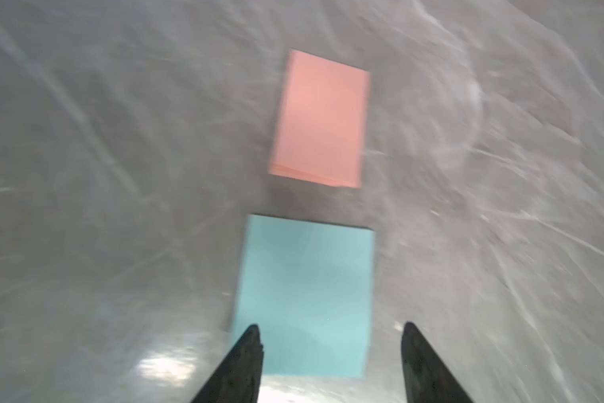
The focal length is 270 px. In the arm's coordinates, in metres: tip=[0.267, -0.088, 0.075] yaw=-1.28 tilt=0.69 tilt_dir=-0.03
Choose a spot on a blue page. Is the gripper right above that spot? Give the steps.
Blue page: at (305, 282)
Where the gripper would land: (310, 299)
Offset right in the image ≈ -0.002 m
Offset up in the image ≈ 0.009 m
Image right, in the arm's axes = (cos(yaw), sin(yaw)) = (cos(-1.28), sin(-1.28)) = (0.287, -0.958)
Image up, in the arm's axes = (-sin(yaw), cos(yaw)) = (0.958, 0.287)
Move = offset right × image right + offset up × image up = -0.002 × (0.287, -0.958) + 0.009 × (0.958, 0.287) = (0.008, 0.004) m
Target = tip + move = (0.267, -0.088) + (0.008, 0.004) = (0.275, -0.084) m
Distance to move = √(0.008² + 0.004²) = 0.009 m
Lined up (within 0.02 m)? 0.009 < 0.02, so yes
